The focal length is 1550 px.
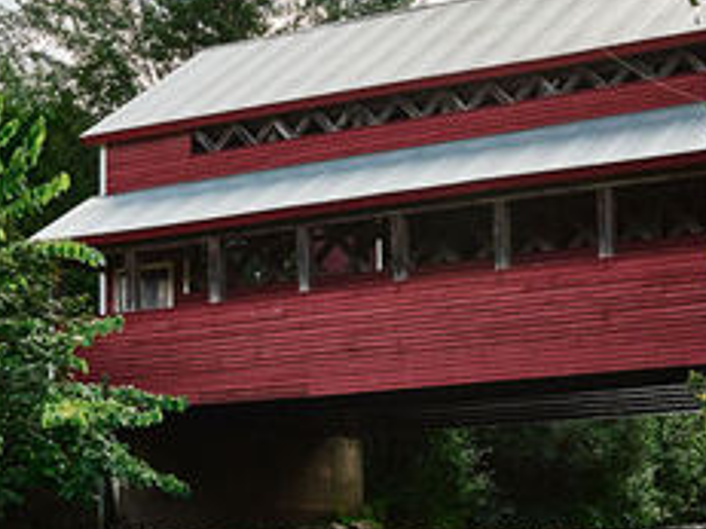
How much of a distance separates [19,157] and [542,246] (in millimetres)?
8400

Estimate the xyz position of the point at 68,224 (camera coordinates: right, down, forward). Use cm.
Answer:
(-414, -57, 2310)

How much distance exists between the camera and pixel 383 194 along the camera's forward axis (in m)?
19.5

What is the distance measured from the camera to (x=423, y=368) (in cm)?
1868

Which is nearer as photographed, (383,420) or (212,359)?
(212,359)

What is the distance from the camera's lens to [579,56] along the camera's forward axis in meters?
20.0

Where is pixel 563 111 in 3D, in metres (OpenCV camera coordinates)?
(2.73, -1.98, 20.00)

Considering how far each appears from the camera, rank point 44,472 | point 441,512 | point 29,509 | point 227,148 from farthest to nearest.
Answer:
1. point 441,512
2. point 227,148
3. point 29,509
4. point 44,472

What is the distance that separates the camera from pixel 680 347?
16833 millimetres

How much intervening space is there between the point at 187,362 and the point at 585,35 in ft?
22.4

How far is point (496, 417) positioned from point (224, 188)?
575 centimetres

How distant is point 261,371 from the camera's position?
19.9 meters

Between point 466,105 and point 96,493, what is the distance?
748cm

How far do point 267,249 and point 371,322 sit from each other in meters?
6.02

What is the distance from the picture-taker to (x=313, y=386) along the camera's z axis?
19.5m

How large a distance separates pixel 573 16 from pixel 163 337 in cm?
720

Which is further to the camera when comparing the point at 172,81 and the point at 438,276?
the point at 172,81

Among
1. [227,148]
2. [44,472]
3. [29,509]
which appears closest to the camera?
[44,472]

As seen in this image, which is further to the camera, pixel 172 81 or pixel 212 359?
pixel 172 81

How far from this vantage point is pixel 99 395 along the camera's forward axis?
1735 centimetres

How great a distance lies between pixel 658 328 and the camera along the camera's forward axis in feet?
55.8

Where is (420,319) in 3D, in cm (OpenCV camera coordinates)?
(82, 67, 1873)

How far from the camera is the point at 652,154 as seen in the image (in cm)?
1733
